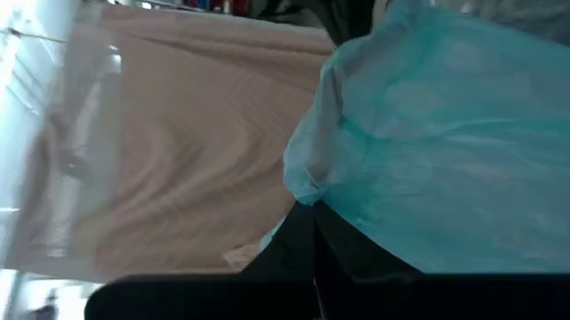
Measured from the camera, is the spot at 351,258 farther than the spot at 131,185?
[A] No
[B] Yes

A

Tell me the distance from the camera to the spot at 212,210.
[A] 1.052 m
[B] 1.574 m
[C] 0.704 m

A

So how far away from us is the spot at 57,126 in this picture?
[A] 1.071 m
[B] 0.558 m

A

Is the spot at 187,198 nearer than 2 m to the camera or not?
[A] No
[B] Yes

B

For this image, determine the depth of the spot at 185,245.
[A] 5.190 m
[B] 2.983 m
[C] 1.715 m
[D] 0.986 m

D

